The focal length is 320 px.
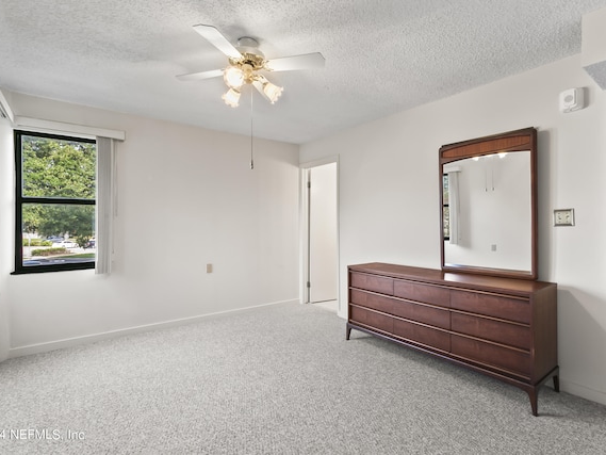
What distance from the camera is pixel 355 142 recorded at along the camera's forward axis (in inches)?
157

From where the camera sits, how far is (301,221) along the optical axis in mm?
4833

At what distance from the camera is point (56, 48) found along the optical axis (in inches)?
87.2

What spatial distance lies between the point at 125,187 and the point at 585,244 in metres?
4.13

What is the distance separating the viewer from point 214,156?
162 inches

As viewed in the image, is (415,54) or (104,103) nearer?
(415,54)

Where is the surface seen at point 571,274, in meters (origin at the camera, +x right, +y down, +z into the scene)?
(1.92, 0.33, 2.27)

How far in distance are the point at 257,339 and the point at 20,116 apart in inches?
120

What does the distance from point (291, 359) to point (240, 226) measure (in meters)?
2.02

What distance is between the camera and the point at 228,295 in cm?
424

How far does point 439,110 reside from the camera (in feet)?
10.2

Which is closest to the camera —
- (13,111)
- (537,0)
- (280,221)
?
(537,0)

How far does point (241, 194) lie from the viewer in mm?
4338

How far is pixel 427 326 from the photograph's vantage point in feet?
8.71

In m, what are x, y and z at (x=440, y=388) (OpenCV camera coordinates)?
(1.01, 1.18, 2.35)

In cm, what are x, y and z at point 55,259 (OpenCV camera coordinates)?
(-245, 32, 325)

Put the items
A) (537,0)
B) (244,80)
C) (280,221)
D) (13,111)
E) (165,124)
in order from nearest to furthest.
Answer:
(537,0) < (244,80) < (13,111) < (165,124) < (280,221)

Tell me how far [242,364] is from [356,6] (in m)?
2.73

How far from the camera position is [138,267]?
3.61 m

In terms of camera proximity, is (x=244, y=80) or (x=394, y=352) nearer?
(x=244, y=80)

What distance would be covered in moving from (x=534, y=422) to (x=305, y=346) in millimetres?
1854

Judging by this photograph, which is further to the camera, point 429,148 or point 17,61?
point 429,148

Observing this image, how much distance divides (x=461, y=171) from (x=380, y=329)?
1652 millimetres
